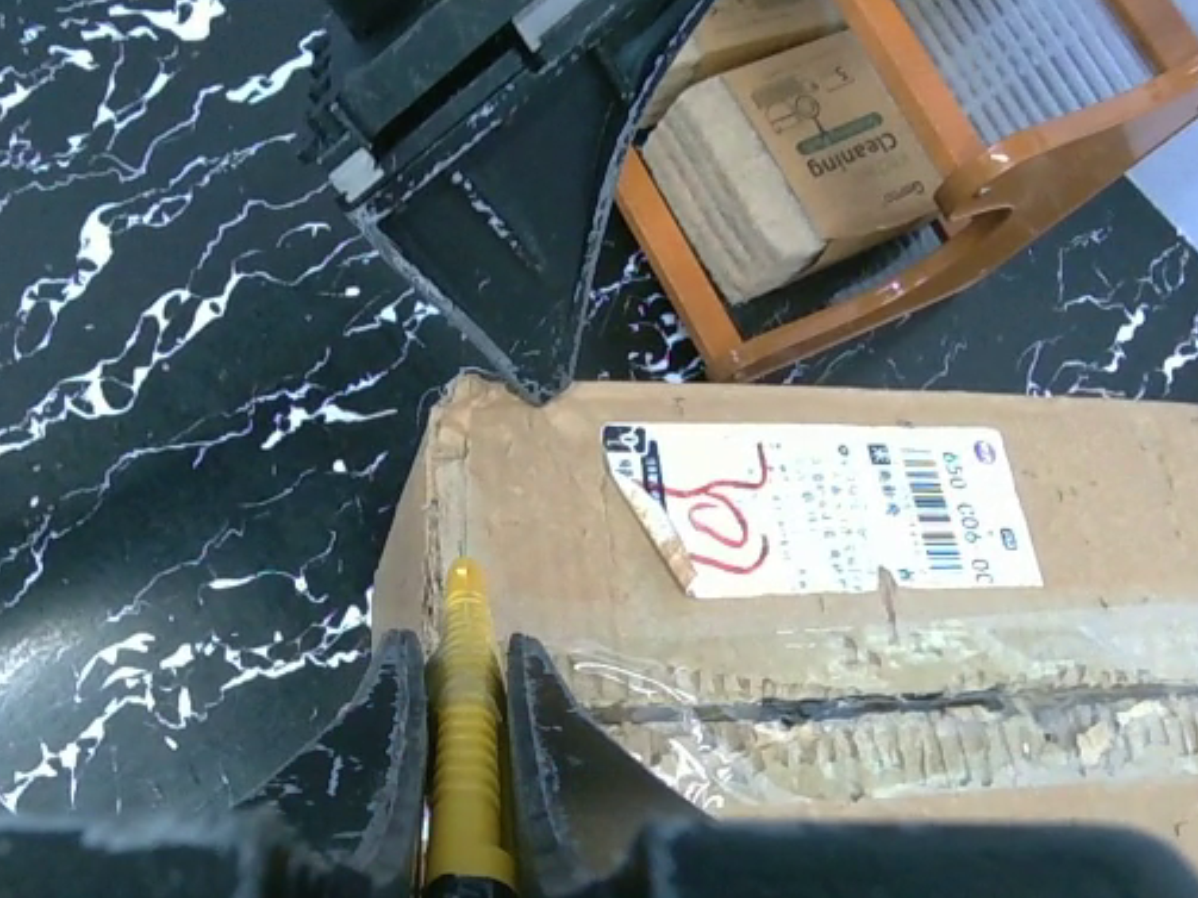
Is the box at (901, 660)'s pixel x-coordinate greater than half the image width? yes
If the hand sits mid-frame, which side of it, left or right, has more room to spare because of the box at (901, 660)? left
